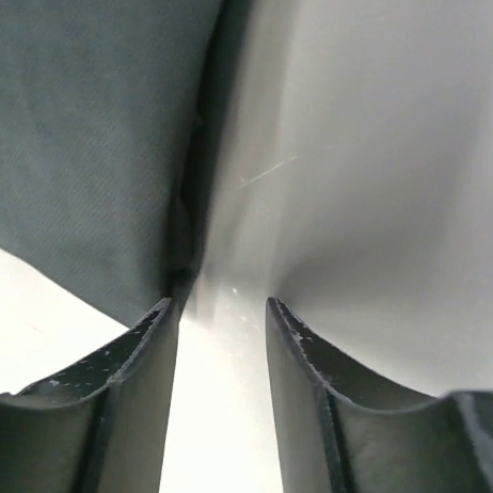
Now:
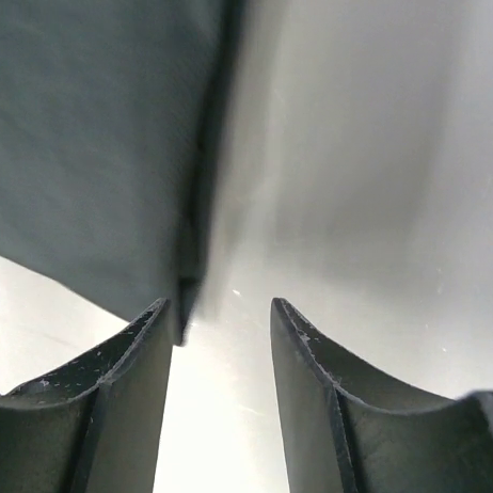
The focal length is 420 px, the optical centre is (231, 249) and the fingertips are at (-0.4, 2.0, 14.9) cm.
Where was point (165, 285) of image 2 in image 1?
[152, 275]
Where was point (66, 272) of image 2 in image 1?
[38, 255]
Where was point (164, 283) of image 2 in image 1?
[150, 272]
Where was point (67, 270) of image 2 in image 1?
[39, 252]
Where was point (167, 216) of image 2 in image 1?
[156, 194]
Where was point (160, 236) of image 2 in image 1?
[147, 217]
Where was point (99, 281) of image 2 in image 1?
[74, 266]
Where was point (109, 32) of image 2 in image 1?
out of view
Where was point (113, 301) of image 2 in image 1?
[91, 290]
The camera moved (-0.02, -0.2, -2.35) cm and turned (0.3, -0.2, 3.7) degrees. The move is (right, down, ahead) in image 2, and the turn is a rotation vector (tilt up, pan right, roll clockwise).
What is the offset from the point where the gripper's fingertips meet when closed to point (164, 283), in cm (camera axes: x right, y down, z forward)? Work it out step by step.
Same point in image 1: (150, 272)
Lens distortion: small
With the camera's turn undone = (150, 272) rotated by (-0.3, 0.2, -3.7) degrees = (153, 279)
Parallax in x = 153 - 164 = -11 px
Pixels from centre = 153 - 231 = -78 px
Depth = (focal length * move right - pixels from centre * move ahead) / parallax = (420 * (-0.02) - (-78) * (-2.35)) / (-11) = (-8.4 - 183.3) / (-11) = -191.7 / (-11) = 17.4 cm
Right of the camera = (x - centre x) * depth / focal length = (164 - 231) * 17.4 / 420 = -2.8 cm
Down from the camera = (y - centre y) * depth / focal length = (283 - 249) * 17.4 / 420 = 1.4 cm
From the fingertips = (right, down, depth) - fingertips = (-2.8, 1.4, 17.4) - (-0.4, 2.0, 14.9) = (-2.4, -0.6, 2.5) cm
Between the fingers? no
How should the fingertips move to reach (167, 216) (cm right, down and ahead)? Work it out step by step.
Same point in image 1: (156, 194)
Lens distortion: small, but the point shifts too little to triangulate reliably
Estimated depth ~ 16.1 cm
Right of the camera = (x - centre x) * depth / focal length = (167 - 231) * 16.1 / 420 = -2.5 cm
Down from the camera = (y - centre y) * depth / focal length = (216 - 249) * 16.1 / 420 = -1.3 cm
From the fingertips = (right, down, depth) - fingertips = (-2.5, -1.3, 16.1) - (-0.4, 2.0, 14.9) = (-2.1, -3.3, 1.2) cm
Between the fingers? no
